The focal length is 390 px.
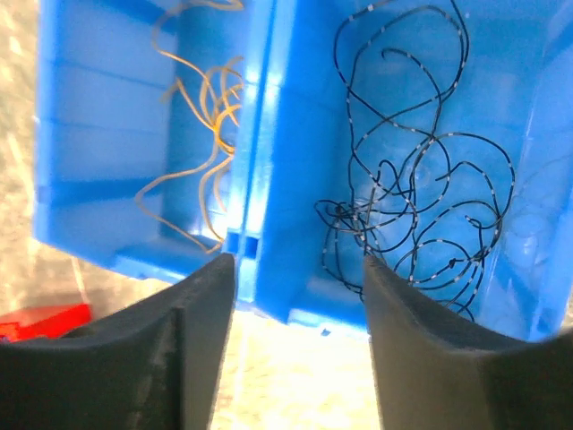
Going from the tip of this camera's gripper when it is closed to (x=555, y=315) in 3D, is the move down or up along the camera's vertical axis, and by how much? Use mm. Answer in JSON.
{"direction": "down", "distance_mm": 24}

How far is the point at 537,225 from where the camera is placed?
0.18 m

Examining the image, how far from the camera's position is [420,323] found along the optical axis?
7.8 cm

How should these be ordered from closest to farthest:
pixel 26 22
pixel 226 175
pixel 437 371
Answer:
pixel 437 371
pixel 226 175
pixel 26 22

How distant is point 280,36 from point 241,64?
0.13 m

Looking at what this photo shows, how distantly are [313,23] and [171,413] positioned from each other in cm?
19.2

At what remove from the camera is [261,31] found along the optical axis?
18.7cm

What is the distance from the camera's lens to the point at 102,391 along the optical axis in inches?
2.31

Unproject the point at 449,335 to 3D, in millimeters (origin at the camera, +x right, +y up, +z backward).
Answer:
(31, -22, -70)

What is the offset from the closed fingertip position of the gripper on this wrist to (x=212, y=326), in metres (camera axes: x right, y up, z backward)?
(-0.026, -0.015, 0.034)

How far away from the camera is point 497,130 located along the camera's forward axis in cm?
24.8

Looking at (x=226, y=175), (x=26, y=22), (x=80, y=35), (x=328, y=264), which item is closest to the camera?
(x=80, y=35)

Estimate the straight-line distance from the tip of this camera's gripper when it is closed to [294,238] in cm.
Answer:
9.6

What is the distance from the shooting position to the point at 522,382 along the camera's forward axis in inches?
1.58

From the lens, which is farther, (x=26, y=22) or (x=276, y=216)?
(x=26, y=22)

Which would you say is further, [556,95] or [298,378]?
[298,378]

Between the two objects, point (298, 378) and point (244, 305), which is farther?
point (298, 378)

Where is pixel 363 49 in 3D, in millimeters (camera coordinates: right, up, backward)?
(55, 118, -272)

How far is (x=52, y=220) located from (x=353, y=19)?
24.1 cm

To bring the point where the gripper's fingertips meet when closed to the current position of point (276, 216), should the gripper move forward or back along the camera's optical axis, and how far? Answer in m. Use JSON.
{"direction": "forward", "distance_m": 0.063}

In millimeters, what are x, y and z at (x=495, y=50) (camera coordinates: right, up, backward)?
(136, 107, -242)

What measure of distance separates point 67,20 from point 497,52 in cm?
27.1

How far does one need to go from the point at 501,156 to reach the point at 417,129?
0.192 ft

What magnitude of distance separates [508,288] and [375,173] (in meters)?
0.12

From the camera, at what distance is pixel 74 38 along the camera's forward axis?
252 mm

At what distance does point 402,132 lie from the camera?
272mm

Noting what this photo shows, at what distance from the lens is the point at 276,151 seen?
196 millimetres
